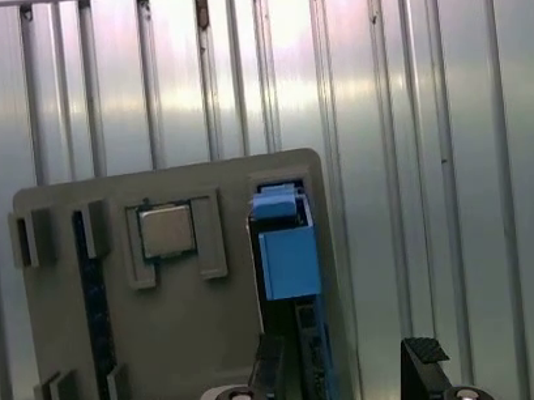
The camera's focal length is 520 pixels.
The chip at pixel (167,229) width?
3cm
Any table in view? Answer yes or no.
Yes
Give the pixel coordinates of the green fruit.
I can't see the green fruit here.
